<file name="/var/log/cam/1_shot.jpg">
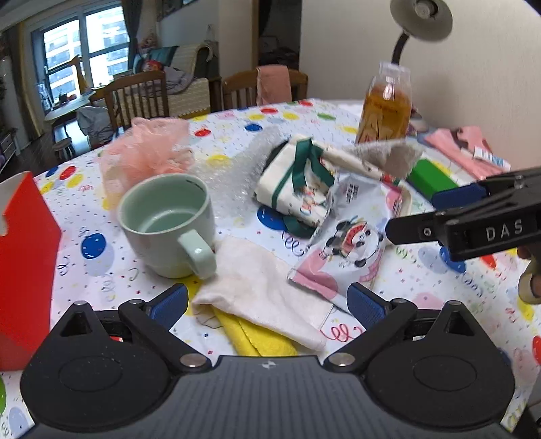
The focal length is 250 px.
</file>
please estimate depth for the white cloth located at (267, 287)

I'd estimate 20.8 cm.

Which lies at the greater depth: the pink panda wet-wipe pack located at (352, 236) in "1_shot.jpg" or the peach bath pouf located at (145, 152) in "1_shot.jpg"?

It's the peach bath pouf.

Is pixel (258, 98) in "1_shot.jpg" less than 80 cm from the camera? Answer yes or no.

No.

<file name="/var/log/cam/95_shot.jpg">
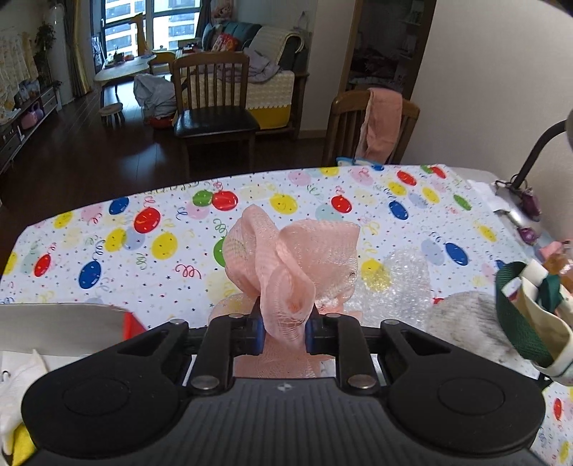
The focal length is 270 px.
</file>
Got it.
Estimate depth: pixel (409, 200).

The camera is 46.2 cm from pixel (409, 200).

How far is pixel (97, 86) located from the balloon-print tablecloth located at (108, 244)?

Approximately 301.5 cm.

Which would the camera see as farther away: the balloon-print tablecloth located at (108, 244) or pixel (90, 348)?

Farther: the balloon-print tablecloth located at (108, 244)

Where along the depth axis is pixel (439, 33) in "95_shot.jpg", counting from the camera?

Maybe 66.5 cm.

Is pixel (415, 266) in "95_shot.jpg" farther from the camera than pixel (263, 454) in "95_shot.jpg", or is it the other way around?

Pixel (415, 266) in "95_shot.jpg" is further.

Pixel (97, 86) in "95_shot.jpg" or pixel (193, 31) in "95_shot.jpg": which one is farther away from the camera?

Pixel (193, 31) in "95_shot.jpg" sits farther back.

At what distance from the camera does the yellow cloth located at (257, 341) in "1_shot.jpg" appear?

Around 17.3 cm.

